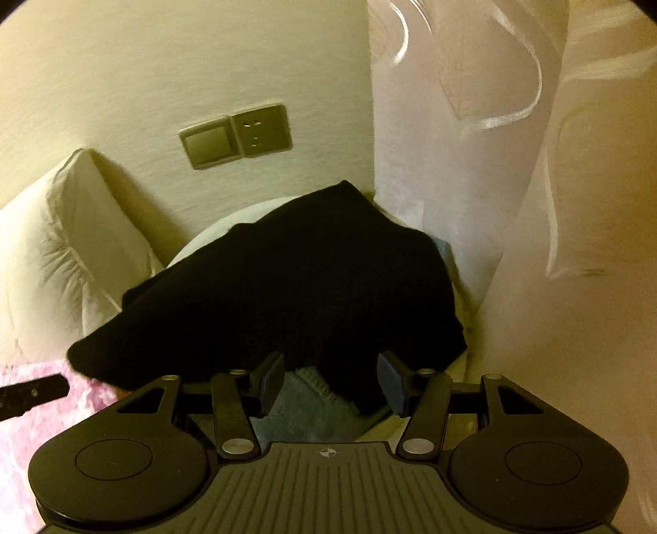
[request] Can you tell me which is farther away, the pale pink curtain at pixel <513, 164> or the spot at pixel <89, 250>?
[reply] The spot at pixel <89, 250>
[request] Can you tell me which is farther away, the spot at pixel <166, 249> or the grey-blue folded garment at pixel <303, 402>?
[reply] The spot at pixel <166, 249>
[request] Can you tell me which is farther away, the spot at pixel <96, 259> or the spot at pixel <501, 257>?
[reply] The spot at pixel <96, 259>
